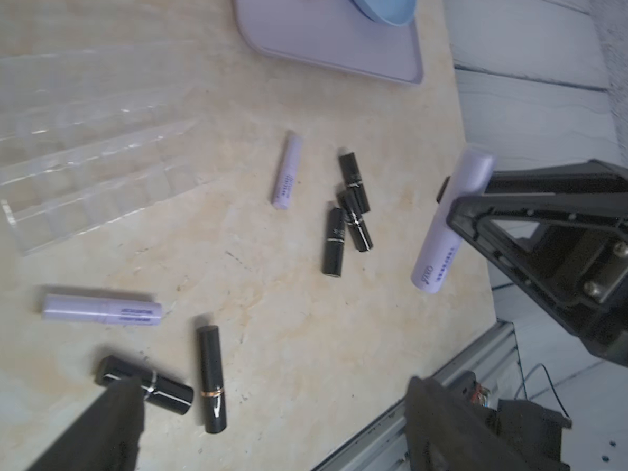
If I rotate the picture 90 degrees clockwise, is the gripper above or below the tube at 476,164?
above
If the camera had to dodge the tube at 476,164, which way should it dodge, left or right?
left
